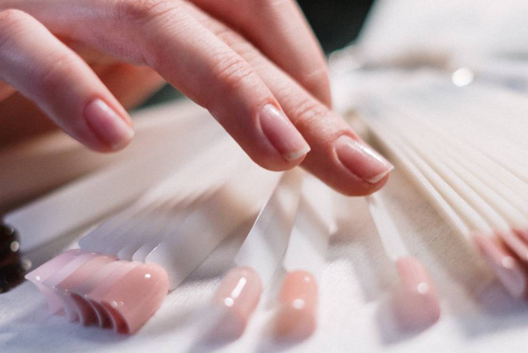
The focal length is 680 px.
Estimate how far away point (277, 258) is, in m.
0.20
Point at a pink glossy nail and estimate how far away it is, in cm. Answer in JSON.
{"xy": [237, 300], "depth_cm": 18.0}
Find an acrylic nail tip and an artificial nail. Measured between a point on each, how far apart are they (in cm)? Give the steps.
Acrylic nail tip: at (136, 297), depth: about 18.4 cm
Artificial nail: at (415, 295), depth: about 17.5 cm
Offset across the image: about 7.3 cm
Depth offset = 18.4 - 17.5 = 0.9 cm
Total distance = sqrt(offset across the image^2 + depth offset^2) = sqrt(7.3^2 + 0.9^2) = 7.4 cm
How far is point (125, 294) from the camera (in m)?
0.18
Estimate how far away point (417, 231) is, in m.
0.21
